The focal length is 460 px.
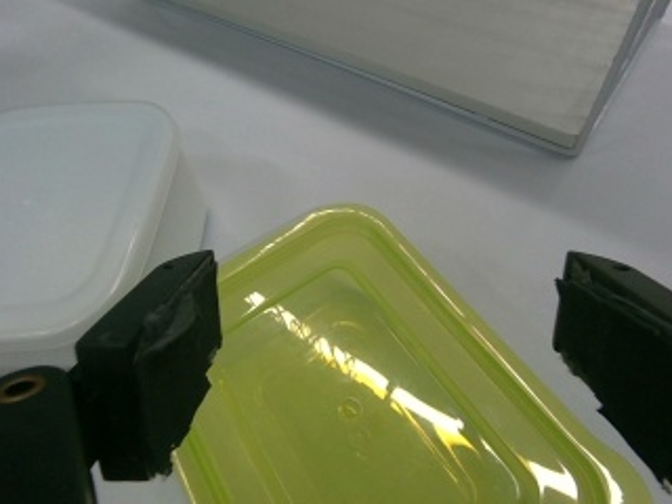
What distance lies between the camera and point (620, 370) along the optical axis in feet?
0.246

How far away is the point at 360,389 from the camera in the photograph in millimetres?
202

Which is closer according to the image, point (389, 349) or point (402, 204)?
point (389, 349)

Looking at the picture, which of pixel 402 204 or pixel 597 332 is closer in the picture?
pixel 597 332

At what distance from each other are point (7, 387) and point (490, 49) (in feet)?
1.033

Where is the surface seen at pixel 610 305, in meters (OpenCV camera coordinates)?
(0.047, 0.009, 0.076)

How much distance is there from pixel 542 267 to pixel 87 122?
0.233m

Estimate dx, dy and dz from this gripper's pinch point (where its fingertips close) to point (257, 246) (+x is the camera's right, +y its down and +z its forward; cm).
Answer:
(-4.6, -0.9, 8.8)

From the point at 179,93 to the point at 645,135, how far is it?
1.003ft

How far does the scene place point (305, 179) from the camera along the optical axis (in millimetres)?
273

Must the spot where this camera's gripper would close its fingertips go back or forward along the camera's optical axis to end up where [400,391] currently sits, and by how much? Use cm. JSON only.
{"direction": "forward", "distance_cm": 8.8}

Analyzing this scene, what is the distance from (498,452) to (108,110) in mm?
234

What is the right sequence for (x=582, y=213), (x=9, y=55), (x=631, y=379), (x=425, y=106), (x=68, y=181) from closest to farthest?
1. (x=631, y=379)
2. (x=68, y=181)
3. (x=582, y=213)
4. (x=425, y=106)
5. (x=9, y=55)

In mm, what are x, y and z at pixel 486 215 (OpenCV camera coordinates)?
(82, -20, 245)

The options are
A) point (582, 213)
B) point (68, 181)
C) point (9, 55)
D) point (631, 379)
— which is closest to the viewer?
point (631, 379)

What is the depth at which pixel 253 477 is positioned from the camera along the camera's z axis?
188mm

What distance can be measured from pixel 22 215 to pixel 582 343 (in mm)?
209

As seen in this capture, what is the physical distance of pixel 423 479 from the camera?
0.592ft

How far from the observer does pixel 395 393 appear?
19.9cm

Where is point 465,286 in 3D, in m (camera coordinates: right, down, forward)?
(0.064, 0.017, 0.225)

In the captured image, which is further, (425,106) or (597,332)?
(425,106)

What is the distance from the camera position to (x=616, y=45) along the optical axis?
0.940 feet

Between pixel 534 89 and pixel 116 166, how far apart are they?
234 millimetres

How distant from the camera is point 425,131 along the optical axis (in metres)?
0.284

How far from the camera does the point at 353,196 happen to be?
0.863ft

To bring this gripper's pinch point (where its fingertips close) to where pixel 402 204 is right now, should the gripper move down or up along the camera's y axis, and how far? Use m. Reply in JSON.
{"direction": "up", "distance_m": 0.033}

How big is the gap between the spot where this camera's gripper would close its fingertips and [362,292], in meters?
0.111
